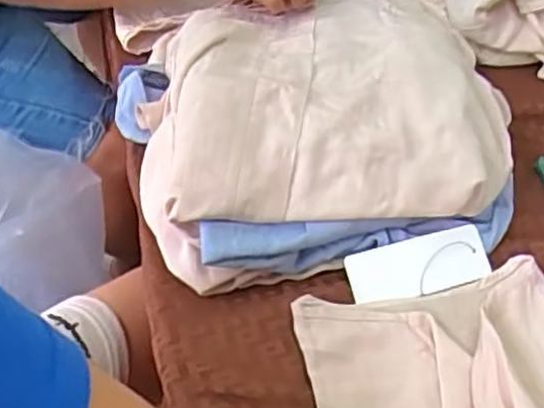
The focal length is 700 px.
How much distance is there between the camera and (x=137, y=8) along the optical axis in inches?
27.96

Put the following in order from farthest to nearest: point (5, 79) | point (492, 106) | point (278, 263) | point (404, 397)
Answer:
point (5, 79) > point (492, 106) > point (278, 263) > point (404, 397)

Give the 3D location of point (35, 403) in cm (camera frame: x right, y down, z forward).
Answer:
(-8.2, 6.9, 24.6)

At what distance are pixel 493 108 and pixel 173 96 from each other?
0.287 metres

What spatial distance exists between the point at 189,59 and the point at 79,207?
0.382m

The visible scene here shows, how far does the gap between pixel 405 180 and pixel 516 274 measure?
118 mm

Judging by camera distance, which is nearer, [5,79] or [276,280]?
[276,280]

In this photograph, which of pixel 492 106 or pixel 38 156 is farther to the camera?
pixel 38 156

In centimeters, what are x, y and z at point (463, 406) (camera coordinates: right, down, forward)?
(13.3, 14.1, 48.2)

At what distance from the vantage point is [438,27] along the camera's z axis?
670mm

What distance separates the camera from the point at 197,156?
53.7 centimetres

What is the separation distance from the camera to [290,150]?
21.53 inches

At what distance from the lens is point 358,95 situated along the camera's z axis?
58.3cm

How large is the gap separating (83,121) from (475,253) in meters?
0.551

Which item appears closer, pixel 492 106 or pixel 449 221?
pixel 449 221

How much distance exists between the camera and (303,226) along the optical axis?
542 millimetres

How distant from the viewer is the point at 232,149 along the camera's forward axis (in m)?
0.540

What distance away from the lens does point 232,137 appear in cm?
54.4

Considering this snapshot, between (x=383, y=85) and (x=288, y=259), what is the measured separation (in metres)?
0.174

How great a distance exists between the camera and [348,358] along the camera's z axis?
0.504 metres

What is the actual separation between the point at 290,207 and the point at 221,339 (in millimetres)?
112

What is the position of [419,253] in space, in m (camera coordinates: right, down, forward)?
(0.120, 0.041, 0.562)

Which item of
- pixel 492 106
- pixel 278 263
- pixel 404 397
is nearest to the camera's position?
pixel 404 397
